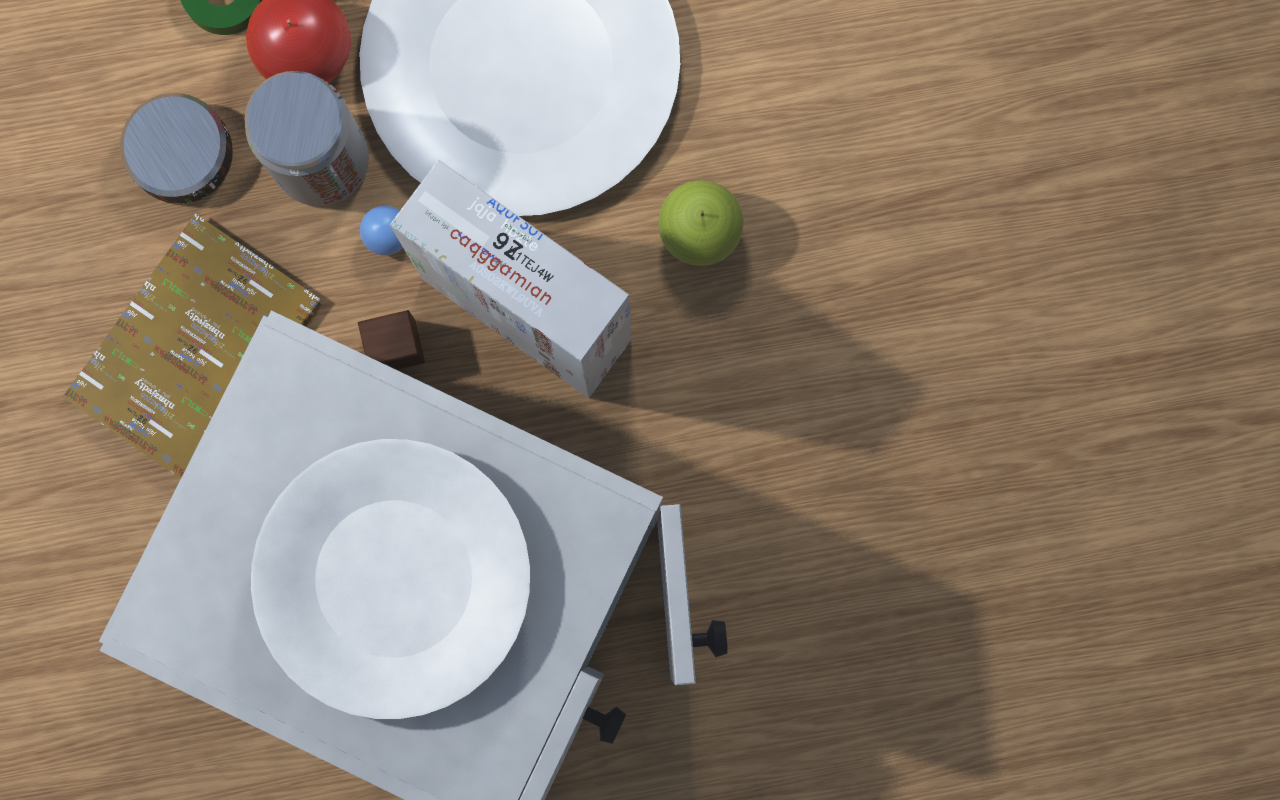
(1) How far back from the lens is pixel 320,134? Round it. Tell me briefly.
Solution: Pixel 320,134 lies at roughly 1.5 metres from the camera.
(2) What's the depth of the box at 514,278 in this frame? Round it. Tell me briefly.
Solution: Along the camera's viewing axis, the box at 514,278 is 1.4 metres out.
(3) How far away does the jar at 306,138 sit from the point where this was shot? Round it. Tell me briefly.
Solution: The jar at 306,138 has a depth from the camera of 1.5 metres.
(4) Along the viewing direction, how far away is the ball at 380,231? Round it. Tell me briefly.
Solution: The ball at 380,231 has a depth from the camera of 1.6 metres.
